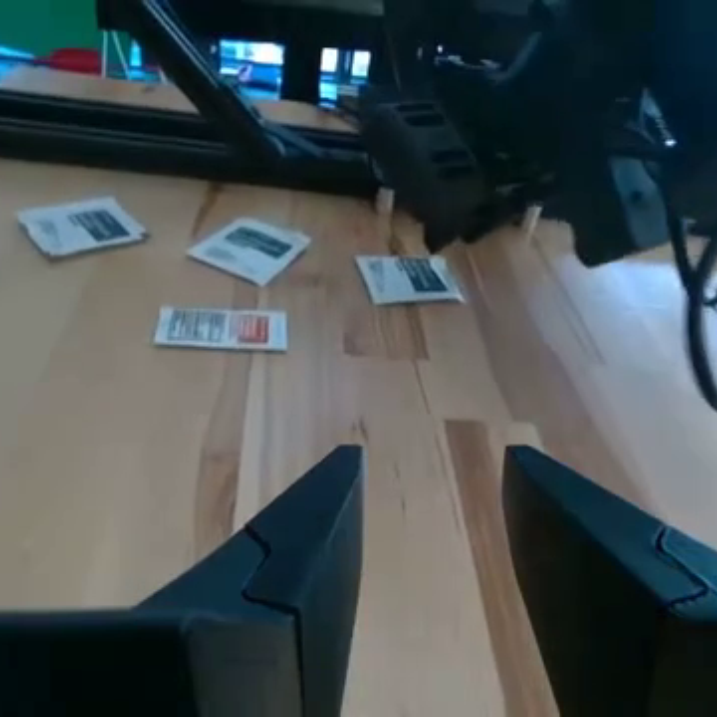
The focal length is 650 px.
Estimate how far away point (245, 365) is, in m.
0.300
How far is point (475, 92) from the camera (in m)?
0.296
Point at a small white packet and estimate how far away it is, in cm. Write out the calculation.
Position in the image: (230, 329)
Opposite edges: (156, 326), (286, 332)
Apparent span = √((286 − 156)² + (332 − 326)²) = 130 px
True span ≈ 6.2 cm
Distance = focal length × true span ÷ apparent span = 650 × 6.2 ÷ 130 = 31.0 cm
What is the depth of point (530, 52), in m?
0.263
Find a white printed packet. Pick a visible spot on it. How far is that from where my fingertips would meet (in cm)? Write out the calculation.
Where the fingertips would meet: at (445, 469), depth ≈ 10.9 cm
White printed packet: at (78, 228), depth ≈ 36.3 cm
Forward = object depth − fingertip depth = 36.3 − 10.9 = 25.4 cm
Right of the fingertips ≈ -18.3 cm
Down from the fingertips ≈ -9.3 cm
Straight-line distance = √(forward² + right² + down²) = √(25.4² + (-18.3)² + (-9.3)²) = 32.7 cm
